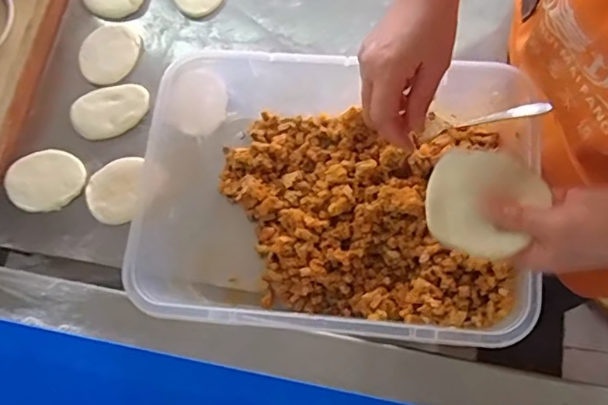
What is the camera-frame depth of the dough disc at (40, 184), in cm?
65.4
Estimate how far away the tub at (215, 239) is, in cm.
58.7
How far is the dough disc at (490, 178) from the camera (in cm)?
42.7
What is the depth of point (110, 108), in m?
0.673
